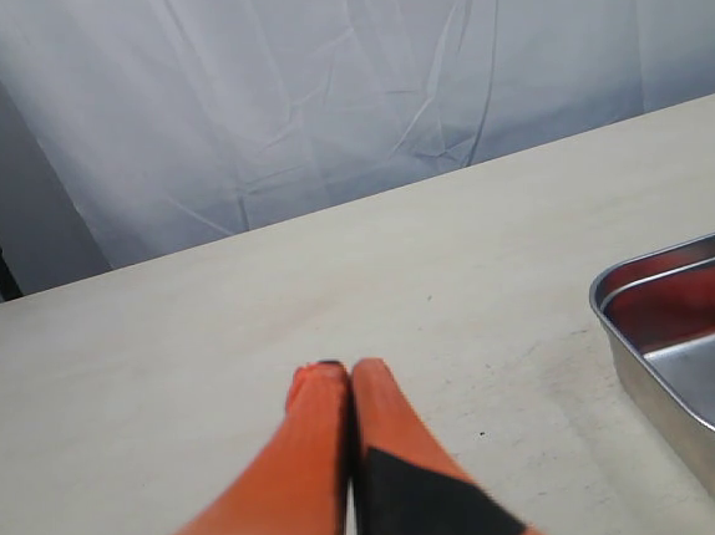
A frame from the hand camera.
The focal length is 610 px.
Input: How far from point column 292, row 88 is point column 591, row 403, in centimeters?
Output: Roughly 48.0 cm in a straight line.
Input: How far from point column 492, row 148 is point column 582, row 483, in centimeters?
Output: Roughly 50.5 cm in a straight line.
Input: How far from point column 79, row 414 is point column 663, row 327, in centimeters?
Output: Roughly 42.1 cm in a straight line.
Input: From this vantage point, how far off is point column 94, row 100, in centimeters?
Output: 67.9 cm from the camera.
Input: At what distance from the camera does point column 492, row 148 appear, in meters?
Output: Approximately 0.754 m.
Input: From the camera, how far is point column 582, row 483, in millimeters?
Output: Looks like 321 mm.
